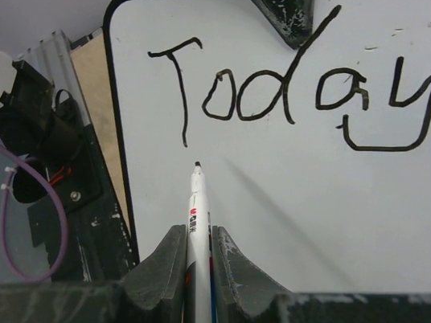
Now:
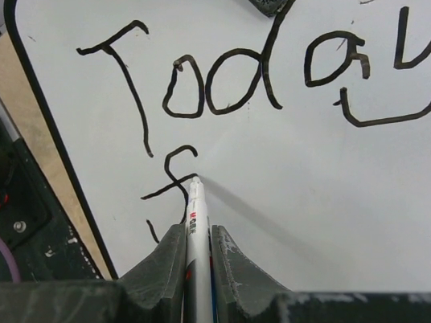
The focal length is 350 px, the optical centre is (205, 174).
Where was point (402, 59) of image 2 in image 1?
[396, 98]
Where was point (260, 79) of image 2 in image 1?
[280, 97]
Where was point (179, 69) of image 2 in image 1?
[220, 79]
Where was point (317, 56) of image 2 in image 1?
[327, 86]
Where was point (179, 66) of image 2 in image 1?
[220, 77]
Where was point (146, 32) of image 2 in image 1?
[201, 47]
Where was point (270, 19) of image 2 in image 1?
[294, 51]
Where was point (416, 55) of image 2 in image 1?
[407, 97]
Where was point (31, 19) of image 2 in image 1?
[121, 25]
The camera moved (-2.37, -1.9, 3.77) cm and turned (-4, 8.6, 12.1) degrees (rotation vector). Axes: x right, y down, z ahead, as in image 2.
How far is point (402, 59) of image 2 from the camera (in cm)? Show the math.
In image 1: (396, 98)
Lens distortion: small
With the camera's turn undone = (396, 98) rotated by (4, -8.6, -12.1) degrees = (315, 46)
Disparity in x = 315 − 402 = -87 px
Pixels from centre = 315 − 205 = 110 px
Depth = (focal length × move right − pixels from centre × move ahead) / disparity = (350 × (-2.37) − 110 × 3.77) / (-87) = (-829.5 − 414.7) / (-87) = -1244.2 / (-87) = 14.3 cm
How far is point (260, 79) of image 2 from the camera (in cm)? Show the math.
In image 1: (280, 97)
Lens distortion: small
With the camera's turn undone = (280, 97) rotated by (4, -8.6, -12.1) degrees = (207, 64)
Disparity in x = 207 − 260 = -53 px
Pixels from centre = 207 − 205 = 2 px
Depth = (focal length × move right − pixels from centre × move ahead) / disparity = (350 × (-2.37) − 2 × 3.77) / (-53) = (-829.5 − 7.54) / (-53) = -837.04 / (-53) = 15.8 cm
